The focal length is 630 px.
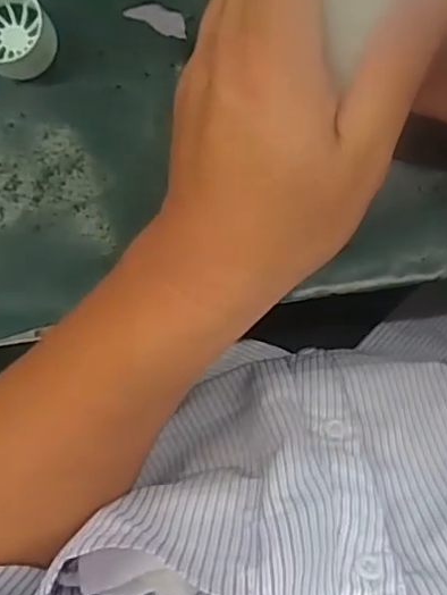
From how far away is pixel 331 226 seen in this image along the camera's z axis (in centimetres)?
21.6

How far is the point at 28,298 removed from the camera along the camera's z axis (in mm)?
352

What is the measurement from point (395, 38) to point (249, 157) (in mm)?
59

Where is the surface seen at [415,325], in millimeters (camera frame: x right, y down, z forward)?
(160, 23, 508)

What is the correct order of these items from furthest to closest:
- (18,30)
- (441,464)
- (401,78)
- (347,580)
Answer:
(18,30), (441,464), (347,580), (401,78)

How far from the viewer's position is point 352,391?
0.35 m

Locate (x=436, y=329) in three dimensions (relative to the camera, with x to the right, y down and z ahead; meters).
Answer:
(0.179, 0.027, 0.512)

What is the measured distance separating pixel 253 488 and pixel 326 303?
21.4cm

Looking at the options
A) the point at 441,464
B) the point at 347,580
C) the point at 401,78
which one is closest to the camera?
the point at 401,78

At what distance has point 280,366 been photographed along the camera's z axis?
376 millimetres

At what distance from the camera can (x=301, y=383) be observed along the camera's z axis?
1.169ft

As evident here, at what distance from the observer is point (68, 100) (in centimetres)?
34.4

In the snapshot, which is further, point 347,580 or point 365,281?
point 365,281

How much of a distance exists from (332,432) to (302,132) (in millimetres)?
175

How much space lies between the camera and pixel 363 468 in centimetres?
29.7

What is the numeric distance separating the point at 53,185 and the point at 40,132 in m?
0.03

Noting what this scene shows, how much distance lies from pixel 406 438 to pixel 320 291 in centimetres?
9.2

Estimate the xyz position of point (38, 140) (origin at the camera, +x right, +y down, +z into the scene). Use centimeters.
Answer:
(-9.4, -8.1, 34.6)

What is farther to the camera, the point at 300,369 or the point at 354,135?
the point at 300,369

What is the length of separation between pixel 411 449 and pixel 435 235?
0.395 ft

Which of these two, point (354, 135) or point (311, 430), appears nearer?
point (354, 135)

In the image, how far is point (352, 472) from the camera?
11.44 inches

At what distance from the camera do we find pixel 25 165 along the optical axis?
1.142 feet
